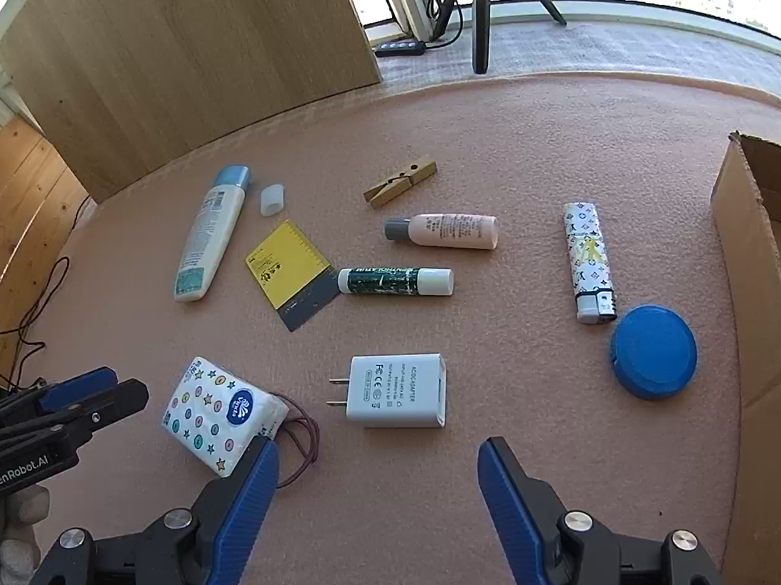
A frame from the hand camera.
If the small pink bottle seen at (x=428, y=229) and the patterned lighter traded places, would the patterned lighter then be on the right or left of the small pink bottle seen at (x=428, y=229) in the photo?
A: left B: right
Answer: A
If I push the patterned lighter from its right side, will it move toward the centre or away from the centre of the photo?
A: toward the centre B: away from the centre
Answer: A
If you index the photo as a matrix with rows counted from the top, does the patterned lighter sit in an earlier row than the white charger?
A: yes B: no
Answer: A
